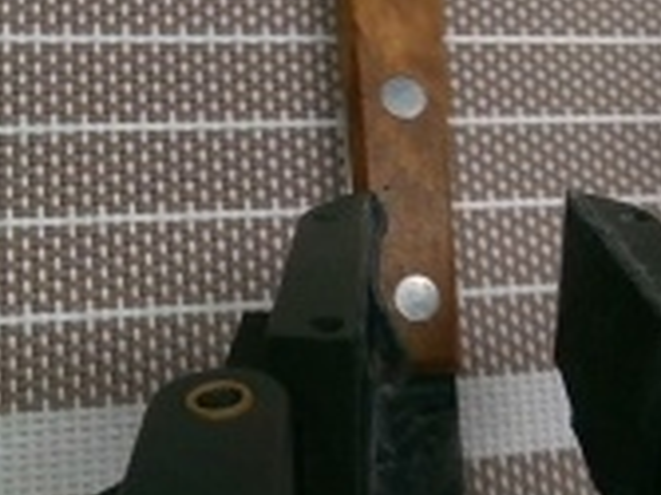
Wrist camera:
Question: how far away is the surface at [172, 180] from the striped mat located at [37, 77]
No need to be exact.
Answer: about 2cm

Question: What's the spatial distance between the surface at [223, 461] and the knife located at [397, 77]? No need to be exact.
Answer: about 7cm

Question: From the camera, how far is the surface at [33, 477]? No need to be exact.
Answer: about 11cm

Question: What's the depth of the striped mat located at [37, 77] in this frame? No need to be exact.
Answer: about 12cm

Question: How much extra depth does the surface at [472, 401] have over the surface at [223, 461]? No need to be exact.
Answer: about 6cm

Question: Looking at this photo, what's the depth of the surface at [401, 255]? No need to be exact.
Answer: about 11cm

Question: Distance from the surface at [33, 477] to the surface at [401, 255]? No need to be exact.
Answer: about 6cm

